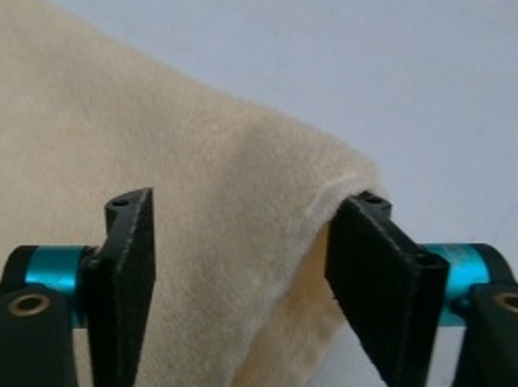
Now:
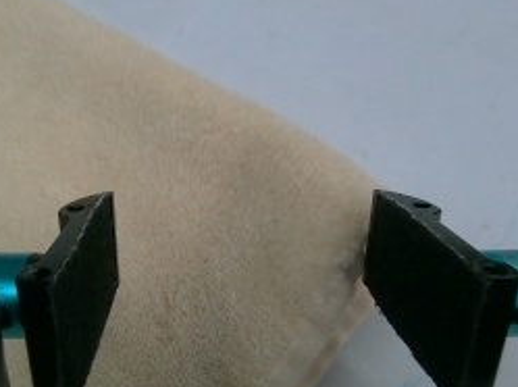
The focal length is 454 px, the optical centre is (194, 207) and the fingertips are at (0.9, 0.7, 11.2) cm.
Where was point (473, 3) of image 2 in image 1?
[469, 41]
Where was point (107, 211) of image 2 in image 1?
[148, 206]
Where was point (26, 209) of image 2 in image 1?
[57, 209]
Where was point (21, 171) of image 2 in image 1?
[54, 176]
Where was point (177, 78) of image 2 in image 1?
[189, 88]
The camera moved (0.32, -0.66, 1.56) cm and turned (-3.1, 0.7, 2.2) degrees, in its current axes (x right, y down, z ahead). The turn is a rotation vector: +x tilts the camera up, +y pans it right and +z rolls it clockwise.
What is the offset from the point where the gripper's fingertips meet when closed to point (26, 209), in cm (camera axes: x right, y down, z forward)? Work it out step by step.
Match in image 1: (57, 209)
Lens distortion: small
Corrected for the turn = (57, 209) rotated by (3.1, -0.7, -2.2) degrees = (51, 190)
Disparity in x = 51 − 26 = 25 px
Pixels from centre = 51 − 194 = -143 px
Depth = (focal length × move right − pixels from centre × move ahead) / disparity = (454 × 0.32 − (-143) × 1.56) / 25 = (145.28 − (-223.08)) / 25 = 368.36 / 25 = 14.7 cm
Right of the camera = (x − centre x) × depth / focal length = (26 − 194) × 14.7 / 454 = -5.4 cm
Down from the camera = (y − centre y) × depth / focal length = (209 − 207) × 14.7 / 454 = 0.1 cm
From the fingertips = (right, down, depth) − fingertips = (-5.4, 0.1, 14.7) − (0.9, 0.7, 11.2) = (-6.3, -0.6, 3.5) cm
Between the fingers? no
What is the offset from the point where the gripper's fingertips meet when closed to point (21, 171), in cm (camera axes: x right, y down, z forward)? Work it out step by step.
Match in image 1: (54, 176)
Lens distortion: small
Corrected for the turn = (54, 176) rotated by (3.1, -0.7, -2.2) degrees = (46, 157)
Disparity in x = 46 − 21 = 25 px
Pixels from centre = 46 − 194 = -148 px
Depth = (focal length × move right − pixels from centre × move ahead) / disparity = (454 × 0.32 − (-148) × 1.56) / 25 = (145.28 − (-230.88)) / 25 = 376.16 / 25 = 15.0 cm
Right of the camera = (x − centre x) × depth / focal length = (21 − 194) × 15.0 / 454 = -5.7 cm
Down from the camera = (y − centre y) × depth / focal length = (171 − 207) × 15.0 / 454 = -1.2 cm
From the fingertips = (right, down, depth) − fingertips = (-5.7, -1.2, 15.0) − (0.9, 0.7, 11.2) = (-6.6, -1.9, 3.8) cm
Between the fingers? no
